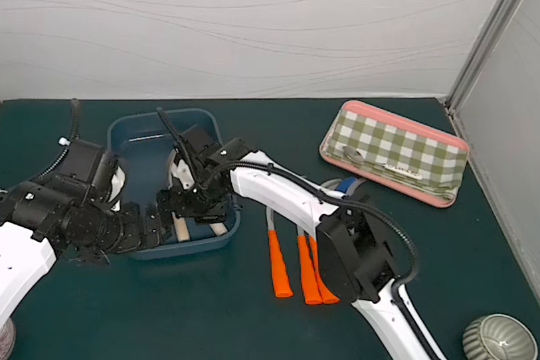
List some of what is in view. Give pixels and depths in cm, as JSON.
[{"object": "grey ribbed mug", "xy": [503, 347], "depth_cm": 84.7}, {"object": "pink tray with checkered cloth", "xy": [416, 159], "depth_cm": 112.0}, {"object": "pink striped bowl", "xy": [1, 349], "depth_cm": 83.6}]
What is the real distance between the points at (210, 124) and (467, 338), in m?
0.641
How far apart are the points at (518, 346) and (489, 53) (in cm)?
64.0
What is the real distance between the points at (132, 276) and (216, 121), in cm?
39.1
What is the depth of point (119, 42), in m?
1.121
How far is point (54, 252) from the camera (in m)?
0.519
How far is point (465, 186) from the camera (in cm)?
106.4
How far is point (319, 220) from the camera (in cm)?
63.2
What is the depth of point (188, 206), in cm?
89.4
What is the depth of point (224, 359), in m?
0.839
